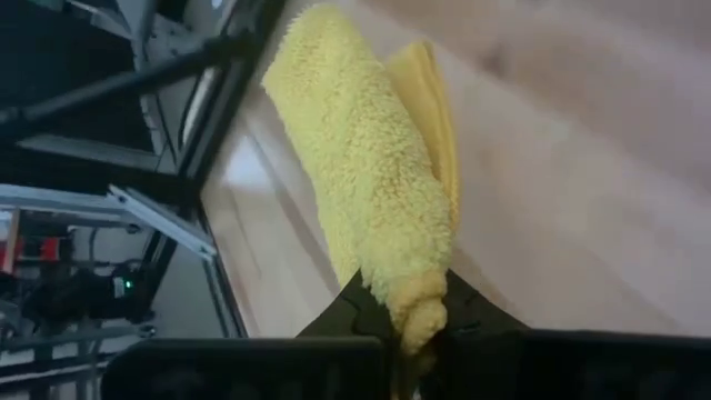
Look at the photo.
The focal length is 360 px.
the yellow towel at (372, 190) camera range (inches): 4
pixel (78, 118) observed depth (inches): 15
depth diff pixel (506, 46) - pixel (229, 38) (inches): -8
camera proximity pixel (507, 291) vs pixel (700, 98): pixel (700, 98)
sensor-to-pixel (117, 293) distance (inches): 23
